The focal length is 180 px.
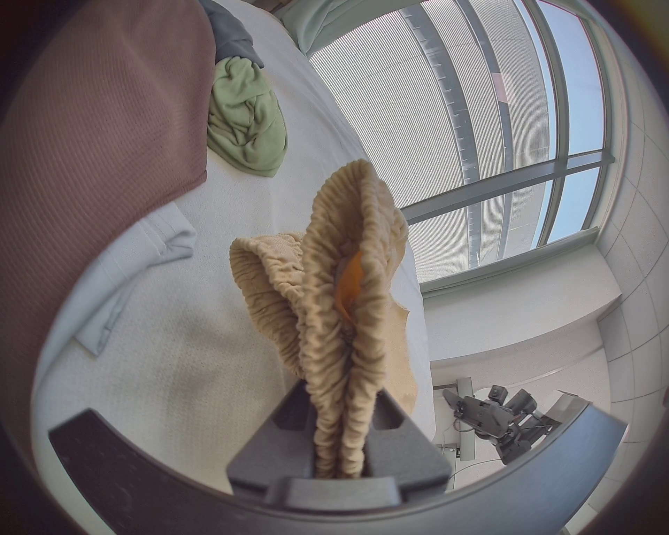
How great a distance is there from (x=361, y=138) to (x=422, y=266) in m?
1.361

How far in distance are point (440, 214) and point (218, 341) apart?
157.6 centimetres

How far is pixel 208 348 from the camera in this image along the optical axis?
88 millimetres

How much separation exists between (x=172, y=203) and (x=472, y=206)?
1.713 meters

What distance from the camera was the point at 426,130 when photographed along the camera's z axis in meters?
0.887

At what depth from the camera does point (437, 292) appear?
6.203 ft

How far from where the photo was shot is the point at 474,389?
162.2 centimetres

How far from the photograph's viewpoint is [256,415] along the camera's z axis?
0.094 metres

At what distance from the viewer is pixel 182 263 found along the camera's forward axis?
8.6 cm

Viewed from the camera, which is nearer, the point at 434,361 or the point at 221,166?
the point at 221,166

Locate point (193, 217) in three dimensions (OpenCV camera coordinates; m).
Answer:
(-0.091, -0.033, 0.097)

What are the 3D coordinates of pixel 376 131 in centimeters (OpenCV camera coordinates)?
(26.2, -84.0, 93.2)

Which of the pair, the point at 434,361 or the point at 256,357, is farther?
the point at 434,361

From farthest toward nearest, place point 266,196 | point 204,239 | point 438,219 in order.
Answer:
point 438,219 → point 266,196 → point 204,239

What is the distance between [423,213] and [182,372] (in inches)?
61.08

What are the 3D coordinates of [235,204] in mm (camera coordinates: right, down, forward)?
(-79, -50, 129)

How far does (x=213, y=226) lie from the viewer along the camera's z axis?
10.9 centimetres

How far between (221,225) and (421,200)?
1560 mm

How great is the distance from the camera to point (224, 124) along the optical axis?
0.358 ft

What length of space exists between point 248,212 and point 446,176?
1.504 metres

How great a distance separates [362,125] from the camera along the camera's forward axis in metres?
0.913

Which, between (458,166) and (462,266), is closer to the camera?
(458,166)

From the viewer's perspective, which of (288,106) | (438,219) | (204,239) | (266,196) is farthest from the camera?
(438,219)
